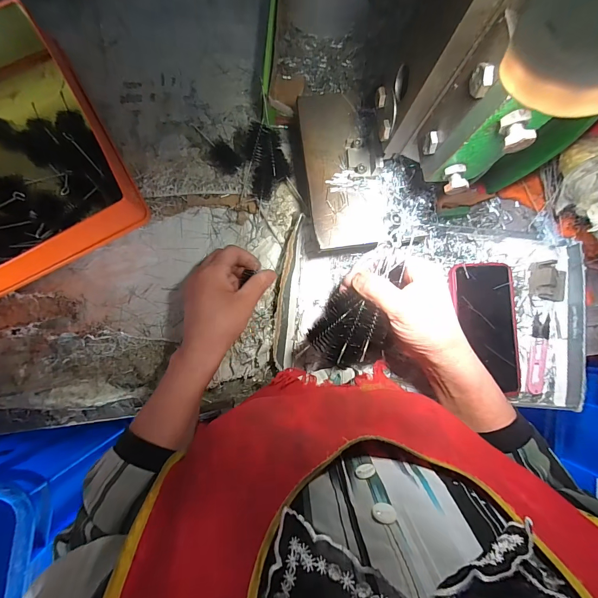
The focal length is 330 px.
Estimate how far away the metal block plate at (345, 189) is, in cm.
34.2
